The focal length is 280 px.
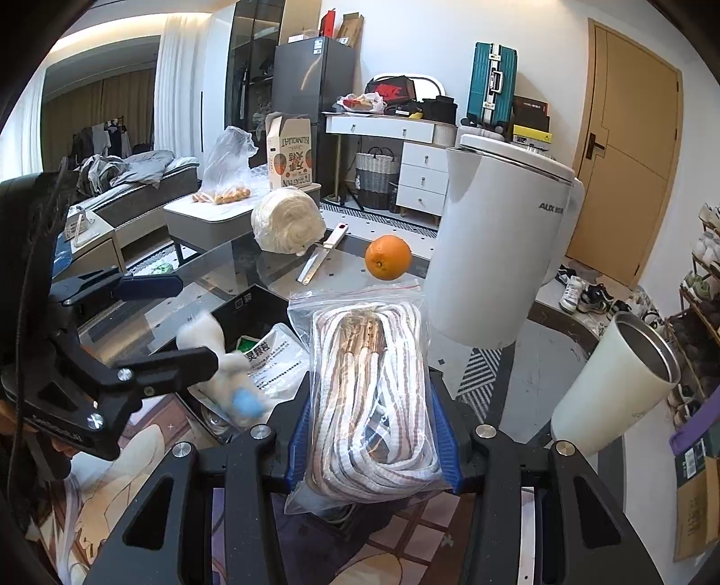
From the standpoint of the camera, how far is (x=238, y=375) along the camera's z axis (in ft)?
0.53

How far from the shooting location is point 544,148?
4.079 feet

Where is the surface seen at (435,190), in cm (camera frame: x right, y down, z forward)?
(41.7, -81.6, 169.7)

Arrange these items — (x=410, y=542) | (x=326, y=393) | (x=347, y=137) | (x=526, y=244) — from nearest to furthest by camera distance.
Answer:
(x=326, y=393)
(x=410, y=542)
(x=526, y=244)
(x=347, y=137)

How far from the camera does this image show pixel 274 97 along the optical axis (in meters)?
1.69

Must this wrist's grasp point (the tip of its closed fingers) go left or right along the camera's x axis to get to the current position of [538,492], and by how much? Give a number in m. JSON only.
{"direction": "right", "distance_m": 0.051}

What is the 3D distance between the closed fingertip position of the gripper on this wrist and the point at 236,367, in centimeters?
9.6

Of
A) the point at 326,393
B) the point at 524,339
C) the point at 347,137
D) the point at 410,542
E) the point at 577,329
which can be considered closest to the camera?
the point at 326,393

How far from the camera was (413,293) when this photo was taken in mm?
153

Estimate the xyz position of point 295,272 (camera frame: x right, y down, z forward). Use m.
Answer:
(-0.115, -0.057, 0.395)

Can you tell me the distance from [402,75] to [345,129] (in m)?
0.66

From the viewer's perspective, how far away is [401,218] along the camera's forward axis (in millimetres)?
1933

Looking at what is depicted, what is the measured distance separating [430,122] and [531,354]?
170.1cm

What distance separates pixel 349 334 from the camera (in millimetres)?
126

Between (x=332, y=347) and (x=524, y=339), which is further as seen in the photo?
(x=524, y=339)

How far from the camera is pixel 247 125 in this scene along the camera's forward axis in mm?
2055

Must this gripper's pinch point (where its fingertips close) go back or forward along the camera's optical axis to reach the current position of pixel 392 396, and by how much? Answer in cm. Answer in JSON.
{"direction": "back", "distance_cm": 2.5}

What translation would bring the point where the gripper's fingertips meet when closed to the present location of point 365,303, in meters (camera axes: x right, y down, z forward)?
(-0.005, -0.041, 0.012)

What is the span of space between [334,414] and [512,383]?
0.784 feet

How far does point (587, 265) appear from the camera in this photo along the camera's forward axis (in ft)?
5.85

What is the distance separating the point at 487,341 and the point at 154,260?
1667 mm

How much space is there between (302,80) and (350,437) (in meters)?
2.38

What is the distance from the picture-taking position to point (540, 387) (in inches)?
10.38

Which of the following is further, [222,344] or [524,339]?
[524,339]

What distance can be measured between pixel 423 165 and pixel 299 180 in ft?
3.08

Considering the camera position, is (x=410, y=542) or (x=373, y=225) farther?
(x=373, y=225)

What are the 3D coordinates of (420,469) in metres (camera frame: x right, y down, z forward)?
(0.017, 0.056, 0.086)
